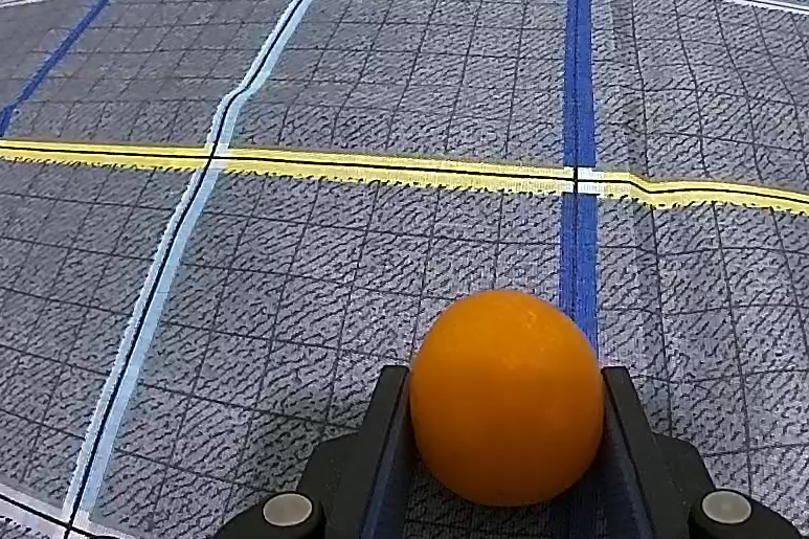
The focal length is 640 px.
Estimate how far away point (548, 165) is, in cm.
16.9
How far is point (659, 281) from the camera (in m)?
0.145
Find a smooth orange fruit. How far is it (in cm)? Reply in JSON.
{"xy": [507, 388], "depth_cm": 9.6}
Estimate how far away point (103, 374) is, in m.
0.129
